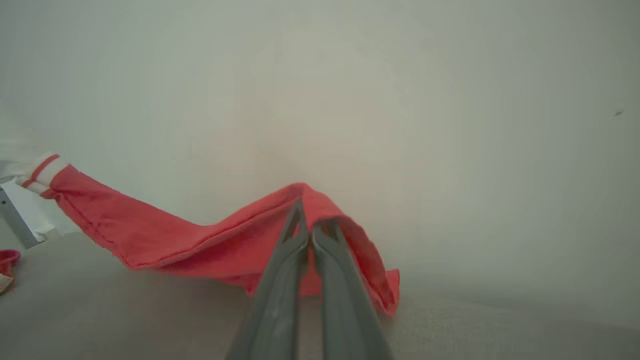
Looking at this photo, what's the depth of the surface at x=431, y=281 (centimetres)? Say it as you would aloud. forty-five centimetres
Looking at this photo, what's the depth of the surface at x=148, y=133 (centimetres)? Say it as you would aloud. fifty-seven centimetres
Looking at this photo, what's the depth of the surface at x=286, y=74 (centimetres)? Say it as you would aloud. thirty-nine centimetres
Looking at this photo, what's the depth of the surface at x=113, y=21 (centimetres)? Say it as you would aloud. forty-seven centimetres
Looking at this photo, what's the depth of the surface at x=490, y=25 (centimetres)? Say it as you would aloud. twenty-eight centimetres
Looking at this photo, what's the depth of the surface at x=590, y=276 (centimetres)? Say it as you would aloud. thirty-four centimetres
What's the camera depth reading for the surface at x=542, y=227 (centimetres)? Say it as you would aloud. thirty-five centimetres
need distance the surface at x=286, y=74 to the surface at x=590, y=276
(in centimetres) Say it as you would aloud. fifty-six centimetres
